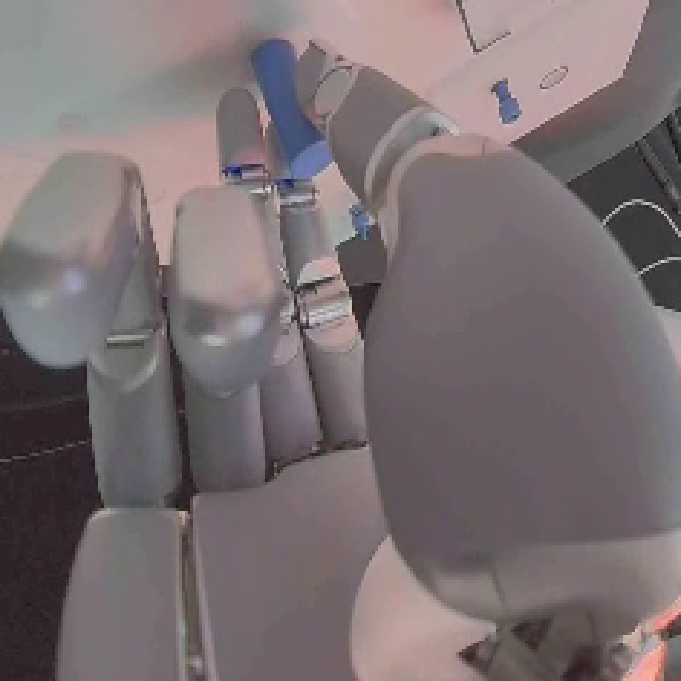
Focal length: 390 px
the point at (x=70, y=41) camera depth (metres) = 0.091
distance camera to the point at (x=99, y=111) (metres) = 0.123
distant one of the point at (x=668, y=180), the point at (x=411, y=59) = point at (x=668, y=180)
